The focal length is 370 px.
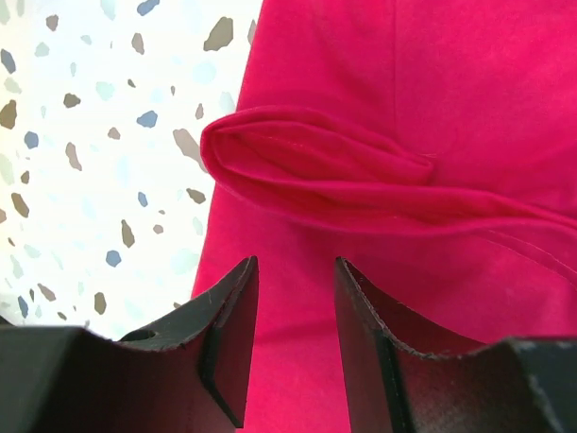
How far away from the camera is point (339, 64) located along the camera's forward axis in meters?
0.153

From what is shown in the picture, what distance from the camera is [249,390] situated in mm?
218

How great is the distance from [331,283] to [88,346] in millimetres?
148

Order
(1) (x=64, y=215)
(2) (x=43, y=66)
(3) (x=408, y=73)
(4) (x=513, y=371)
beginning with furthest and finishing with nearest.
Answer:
(1) (x=64, y=215) → (2) (x=43, y=66) → (3) (x=408, y=73) → (4) (x=513, y=371)

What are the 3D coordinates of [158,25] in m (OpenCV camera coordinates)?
(-0.068, -0.099, 0.194)

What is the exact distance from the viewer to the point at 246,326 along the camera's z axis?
4.42 inches

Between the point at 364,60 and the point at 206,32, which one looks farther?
the point at 206,32

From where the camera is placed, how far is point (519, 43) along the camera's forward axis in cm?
12.5

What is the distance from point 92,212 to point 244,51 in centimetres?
15.5

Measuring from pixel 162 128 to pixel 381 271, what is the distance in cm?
14.2

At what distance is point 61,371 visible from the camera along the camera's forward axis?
33 mm

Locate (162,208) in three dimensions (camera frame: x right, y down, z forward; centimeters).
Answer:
(-7.6, -0.5, 22.7)

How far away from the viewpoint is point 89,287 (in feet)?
0.914

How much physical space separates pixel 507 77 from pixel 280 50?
9.2 centimetres

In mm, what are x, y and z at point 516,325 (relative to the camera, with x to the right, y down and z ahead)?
(86, 41, 136)

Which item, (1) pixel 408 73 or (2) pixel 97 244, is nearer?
(1) pixel 408 73

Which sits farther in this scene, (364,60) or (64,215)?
(64,215)

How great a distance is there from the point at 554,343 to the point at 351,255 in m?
0.135

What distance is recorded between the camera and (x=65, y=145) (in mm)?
248

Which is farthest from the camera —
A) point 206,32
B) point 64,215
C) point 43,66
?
point 64,215

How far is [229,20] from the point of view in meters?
0.178

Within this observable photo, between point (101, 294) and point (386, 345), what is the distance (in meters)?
0.261

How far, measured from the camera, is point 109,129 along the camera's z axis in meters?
0.228
